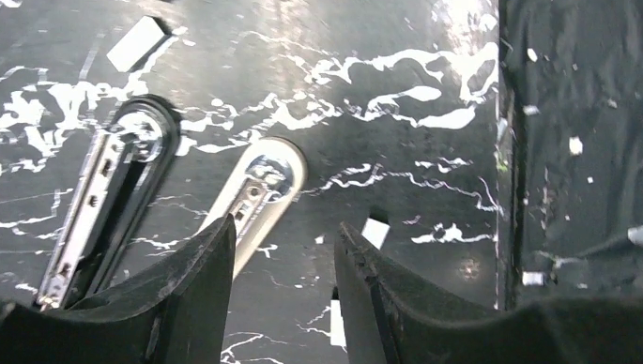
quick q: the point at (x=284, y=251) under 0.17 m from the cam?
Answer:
no
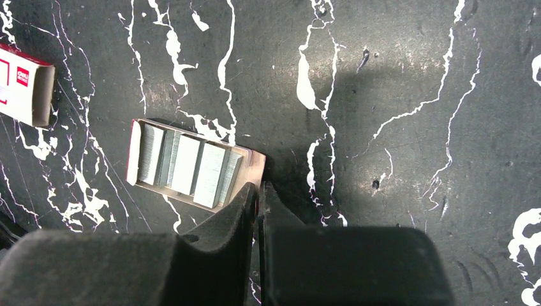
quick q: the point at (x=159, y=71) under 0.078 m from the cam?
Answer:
no
